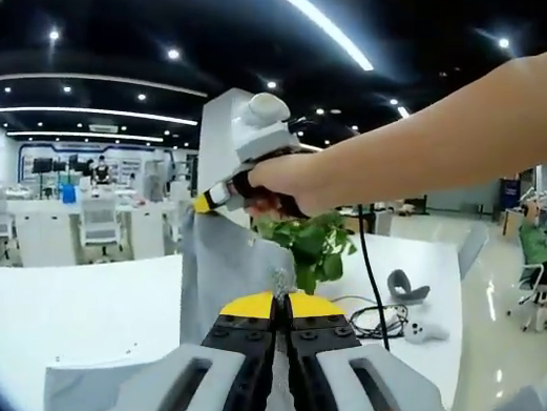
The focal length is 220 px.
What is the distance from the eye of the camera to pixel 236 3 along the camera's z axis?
1596 mm

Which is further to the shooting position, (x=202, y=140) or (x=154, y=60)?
(x=202, y=140)

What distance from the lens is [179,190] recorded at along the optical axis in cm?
312.6

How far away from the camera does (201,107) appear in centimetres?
436.0

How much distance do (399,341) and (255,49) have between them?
3193mm

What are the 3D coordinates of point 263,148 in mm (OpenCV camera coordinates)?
(-12, -63, 245)

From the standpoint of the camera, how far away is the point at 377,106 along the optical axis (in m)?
3.871

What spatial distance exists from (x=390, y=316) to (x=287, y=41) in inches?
116.57

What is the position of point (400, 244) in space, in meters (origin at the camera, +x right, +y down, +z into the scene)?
(0.892, 0.288, 1.383)

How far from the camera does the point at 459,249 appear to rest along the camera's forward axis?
1.064 m

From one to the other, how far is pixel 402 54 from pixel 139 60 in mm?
3773

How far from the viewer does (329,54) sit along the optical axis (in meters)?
2.475

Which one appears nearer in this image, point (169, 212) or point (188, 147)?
point (169, 212)

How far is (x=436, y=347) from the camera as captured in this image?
366 millimetres

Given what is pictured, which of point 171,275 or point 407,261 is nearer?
point 171,275

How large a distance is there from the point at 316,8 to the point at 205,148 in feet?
10.097

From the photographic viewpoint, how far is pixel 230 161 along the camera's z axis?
330.4 cm
